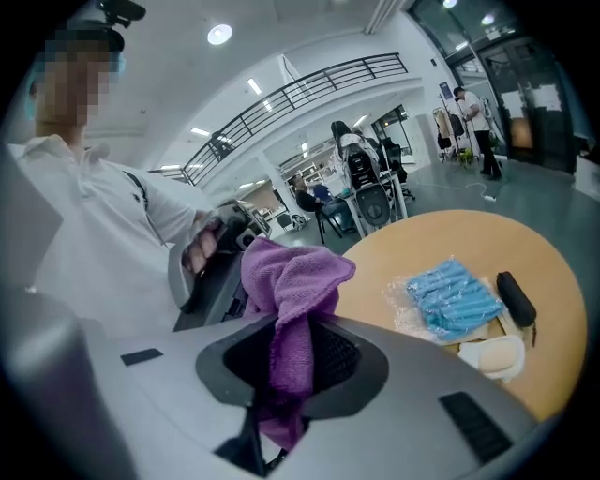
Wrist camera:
### Compute the depth of the purple cloth near column 295, row 277 in camera coordinates.
approximately 0.11 m

### depth of point column 233, row 140
approximately 3.34 m

### How far do you reckon point column 314, row 198 is from the purple cloth near column 295, row 277?
approximately 2.29 m

### how far away is point column 374, row 279 from the camera in this shot
approximately 0.49 m

### Point column 202, row 142 vs point column 301, row 116, which is nearer the lens?
point column 301, row 116

